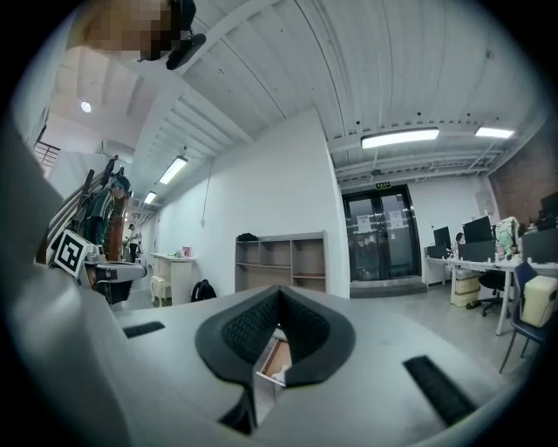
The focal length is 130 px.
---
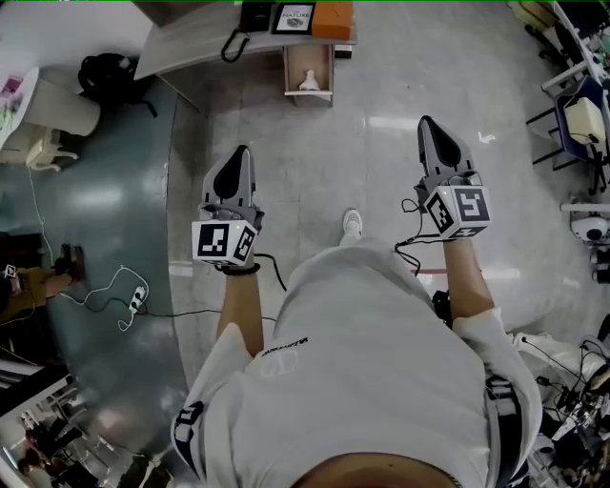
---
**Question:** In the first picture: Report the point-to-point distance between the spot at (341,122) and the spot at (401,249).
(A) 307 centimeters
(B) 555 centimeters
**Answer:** A

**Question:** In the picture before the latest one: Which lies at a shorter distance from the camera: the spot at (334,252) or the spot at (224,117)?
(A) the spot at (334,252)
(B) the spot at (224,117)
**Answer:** A

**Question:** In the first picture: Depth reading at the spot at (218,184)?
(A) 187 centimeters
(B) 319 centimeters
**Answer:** A

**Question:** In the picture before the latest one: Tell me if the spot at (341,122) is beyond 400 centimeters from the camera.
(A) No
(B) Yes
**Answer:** A

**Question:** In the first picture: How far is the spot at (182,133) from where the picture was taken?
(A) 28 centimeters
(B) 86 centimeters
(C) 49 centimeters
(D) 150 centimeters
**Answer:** D

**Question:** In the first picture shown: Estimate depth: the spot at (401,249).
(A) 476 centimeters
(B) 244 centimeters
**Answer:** B

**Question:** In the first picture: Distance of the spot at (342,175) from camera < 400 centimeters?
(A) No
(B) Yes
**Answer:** B

